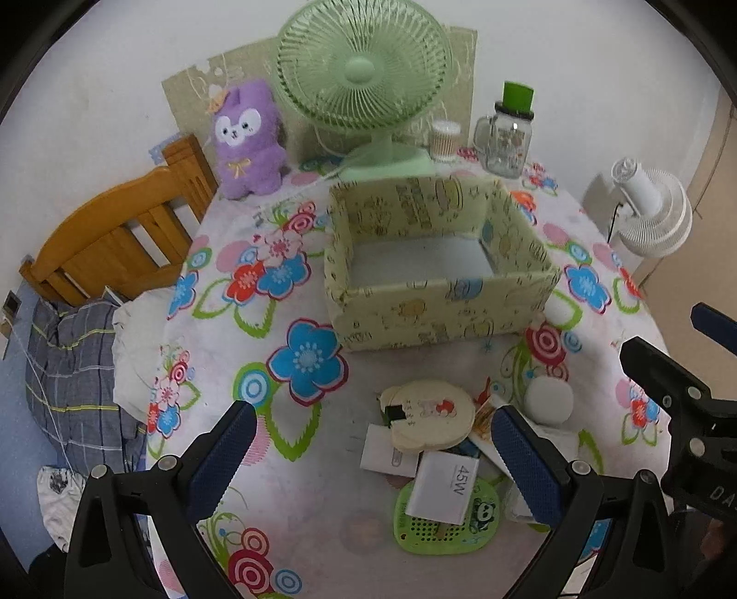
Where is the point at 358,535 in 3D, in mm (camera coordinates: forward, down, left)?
(196, 185, 12)

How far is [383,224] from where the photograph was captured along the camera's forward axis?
1.060 ft

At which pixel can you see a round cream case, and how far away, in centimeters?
(433, 414), 22.3 centimeters

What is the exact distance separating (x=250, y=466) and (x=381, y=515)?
13.1 centimetres

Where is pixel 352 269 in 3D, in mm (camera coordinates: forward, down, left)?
(326, -61, 23)

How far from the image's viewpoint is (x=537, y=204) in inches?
15.73

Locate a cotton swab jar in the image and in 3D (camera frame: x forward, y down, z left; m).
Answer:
[444,138], at (0.434, -0.341, -0.135)

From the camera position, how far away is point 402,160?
44.0cm

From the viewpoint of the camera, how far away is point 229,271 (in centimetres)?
36.3

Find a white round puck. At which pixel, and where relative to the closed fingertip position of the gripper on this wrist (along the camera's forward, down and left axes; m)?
(550, 401), offset (0.096, 0.042, -0.173)

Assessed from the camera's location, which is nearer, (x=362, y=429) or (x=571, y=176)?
(x=362, y=429)

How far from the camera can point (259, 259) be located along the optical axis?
0.37 m

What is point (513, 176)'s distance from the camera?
0.43 metres

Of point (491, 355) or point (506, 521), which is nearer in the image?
point (506, 521)

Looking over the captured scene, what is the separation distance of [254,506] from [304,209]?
412 millimetres

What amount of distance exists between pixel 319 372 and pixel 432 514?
171 millimetres

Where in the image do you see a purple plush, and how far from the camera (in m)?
(246, 138), 0.368 m

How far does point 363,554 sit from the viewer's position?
18.6 centimetres

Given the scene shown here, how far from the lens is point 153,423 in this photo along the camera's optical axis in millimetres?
251

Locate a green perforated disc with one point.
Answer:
[441, 525]

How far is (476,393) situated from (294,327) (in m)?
0.20

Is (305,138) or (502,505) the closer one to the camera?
(502,505)

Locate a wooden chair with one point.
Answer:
(115,235)
